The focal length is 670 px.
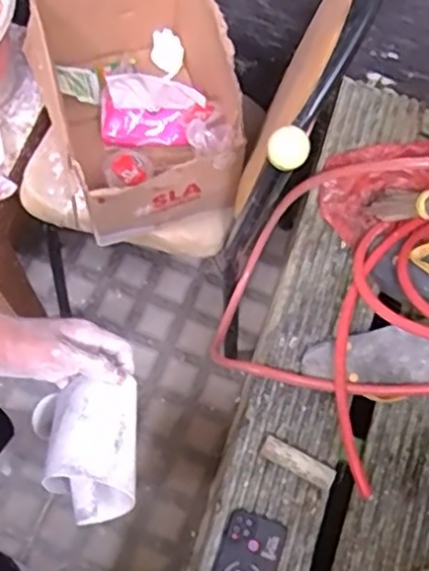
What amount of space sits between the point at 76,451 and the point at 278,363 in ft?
1.694

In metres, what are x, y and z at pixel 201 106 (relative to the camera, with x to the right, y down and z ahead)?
(-0.022, -0.275, 1.058)

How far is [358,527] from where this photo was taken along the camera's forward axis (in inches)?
35.56

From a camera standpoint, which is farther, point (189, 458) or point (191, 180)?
point (189, 458)

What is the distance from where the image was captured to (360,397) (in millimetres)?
980

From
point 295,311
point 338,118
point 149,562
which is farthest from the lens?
point 149,562

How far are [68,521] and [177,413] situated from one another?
0.334m

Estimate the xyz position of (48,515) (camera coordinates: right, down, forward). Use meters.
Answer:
(-0.360, 0.500, 1.403)

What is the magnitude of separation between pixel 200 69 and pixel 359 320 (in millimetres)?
504

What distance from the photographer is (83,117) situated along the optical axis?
1.107 metres

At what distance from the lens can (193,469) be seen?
4.727 feet

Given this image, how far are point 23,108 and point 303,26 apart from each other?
501mm

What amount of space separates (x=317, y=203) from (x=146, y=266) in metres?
0.625

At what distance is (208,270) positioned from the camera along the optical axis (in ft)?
5.206

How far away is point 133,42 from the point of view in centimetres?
117.2

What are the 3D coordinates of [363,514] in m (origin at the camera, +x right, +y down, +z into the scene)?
(0.204, 0.314, 0.908)

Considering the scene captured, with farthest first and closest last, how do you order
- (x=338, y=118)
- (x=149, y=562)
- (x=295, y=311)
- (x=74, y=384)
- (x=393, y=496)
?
(x=149, y=562)
(x=338, y=118)
(x=295, y=311)
(x=393, y=496)
(x=74, y=384)

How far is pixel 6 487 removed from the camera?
1420mm

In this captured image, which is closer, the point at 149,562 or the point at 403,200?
the point at 403,200

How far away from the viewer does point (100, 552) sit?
137.7 cm

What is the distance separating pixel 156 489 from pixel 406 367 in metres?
0.697

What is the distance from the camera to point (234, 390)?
4.963 ft
